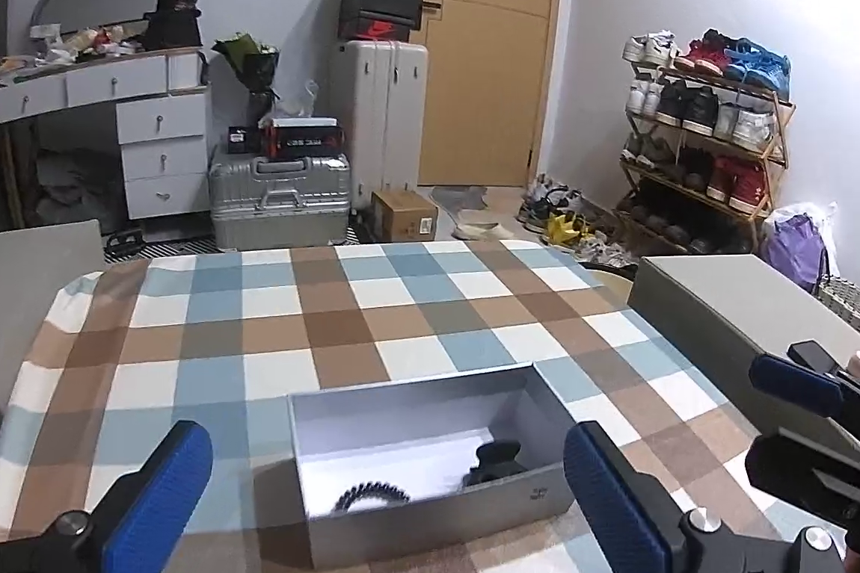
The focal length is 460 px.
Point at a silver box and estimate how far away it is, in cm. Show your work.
Pixel: (264, 202)
Opposite edges: (210, 203), (350, 203)
Size in the image = 350 − 210 = 140 px
Physical size ≈ 47.4 cm
Distance = focal length × physical size / size in the image = 460 × 47.4 / 140 = 155.7 cm
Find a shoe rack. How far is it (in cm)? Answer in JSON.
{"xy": [633, 168], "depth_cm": 157.3}
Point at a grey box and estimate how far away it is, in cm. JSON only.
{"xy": [417, 434], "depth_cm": 33.5}
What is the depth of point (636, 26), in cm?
162.8
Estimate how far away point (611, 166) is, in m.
2.004
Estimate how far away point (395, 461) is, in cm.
32.1
